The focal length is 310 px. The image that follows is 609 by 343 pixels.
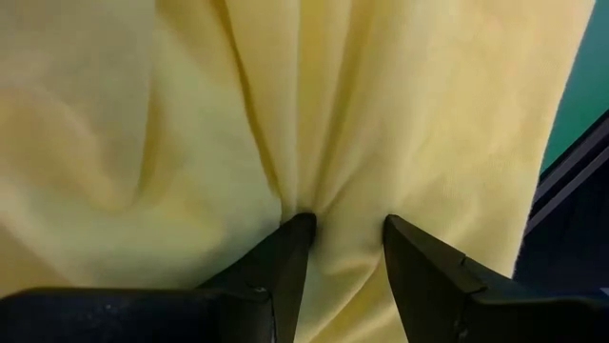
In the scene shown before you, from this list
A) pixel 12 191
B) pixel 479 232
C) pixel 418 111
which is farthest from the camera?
pixel 479 232

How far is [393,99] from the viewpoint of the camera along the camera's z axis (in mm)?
95

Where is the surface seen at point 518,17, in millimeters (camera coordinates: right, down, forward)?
(74, -55, 107)

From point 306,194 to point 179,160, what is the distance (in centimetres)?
4.0

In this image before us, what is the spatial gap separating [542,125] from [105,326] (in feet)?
0.471

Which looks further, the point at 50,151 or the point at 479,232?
the point at 479,232

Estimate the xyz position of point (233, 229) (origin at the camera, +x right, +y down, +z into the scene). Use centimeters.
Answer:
(-2.2, 1.6, 9.2)

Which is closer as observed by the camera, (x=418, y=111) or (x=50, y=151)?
(x=50, y=151)

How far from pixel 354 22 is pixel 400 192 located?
5.6 centimetres

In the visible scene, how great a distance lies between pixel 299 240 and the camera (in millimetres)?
84

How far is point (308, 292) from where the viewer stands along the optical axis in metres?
0.110

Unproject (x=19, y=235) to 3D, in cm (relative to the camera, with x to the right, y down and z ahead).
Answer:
(-7.1, 1.5, 7.5)

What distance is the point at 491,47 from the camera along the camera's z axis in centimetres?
10.7

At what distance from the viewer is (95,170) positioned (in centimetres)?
7.9

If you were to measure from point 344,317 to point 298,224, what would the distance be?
49mm

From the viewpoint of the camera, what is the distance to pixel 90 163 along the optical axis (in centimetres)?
7.9

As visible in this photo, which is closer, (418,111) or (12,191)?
(12,191)

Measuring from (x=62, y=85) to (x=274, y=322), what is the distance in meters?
0.072

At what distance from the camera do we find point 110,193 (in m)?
0.082

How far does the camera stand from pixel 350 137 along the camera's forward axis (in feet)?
0.316

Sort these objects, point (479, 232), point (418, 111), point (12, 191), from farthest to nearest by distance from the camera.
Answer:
point (479, 232) > point (418, 111) > point (12, 191)

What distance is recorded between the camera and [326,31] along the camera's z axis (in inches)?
3.43

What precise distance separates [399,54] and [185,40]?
0.060m
